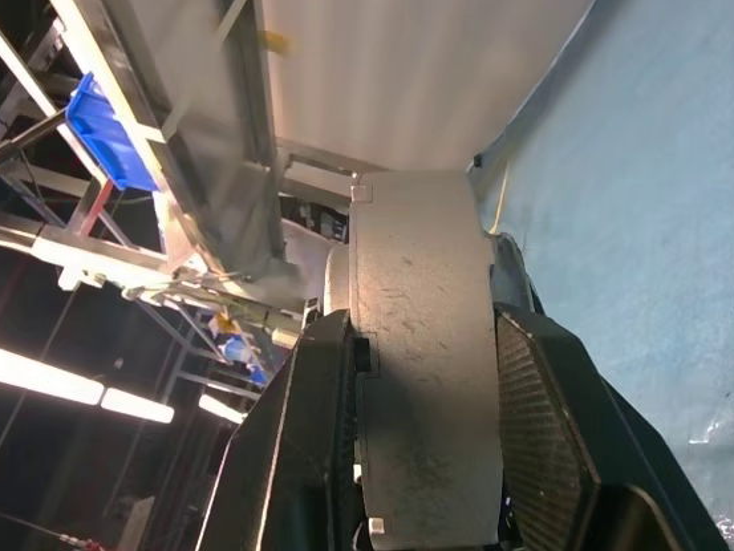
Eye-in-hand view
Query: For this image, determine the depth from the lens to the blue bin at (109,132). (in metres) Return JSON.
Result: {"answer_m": 0.701}
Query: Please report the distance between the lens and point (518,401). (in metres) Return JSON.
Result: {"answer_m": 0.081}
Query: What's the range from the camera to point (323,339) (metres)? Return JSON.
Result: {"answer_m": 0.081}
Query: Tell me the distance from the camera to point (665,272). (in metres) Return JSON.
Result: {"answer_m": 0.306}
